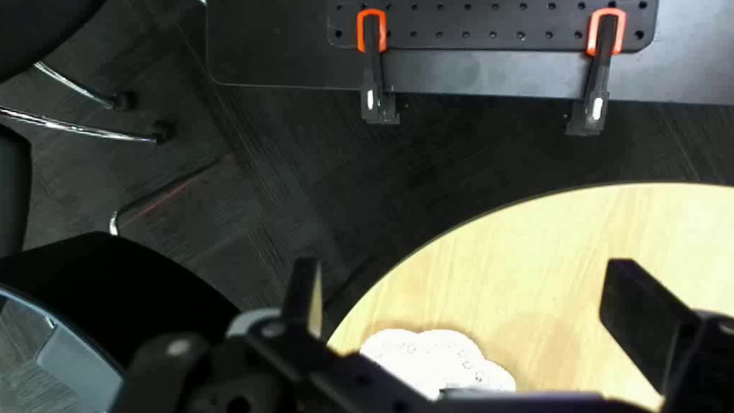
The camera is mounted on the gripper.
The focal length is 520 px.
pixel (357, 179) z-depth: 54.4 inches
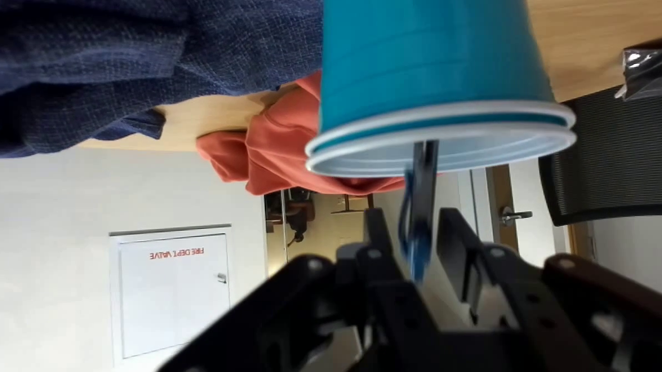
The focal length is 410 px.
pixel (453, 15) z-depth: 5.1 inches
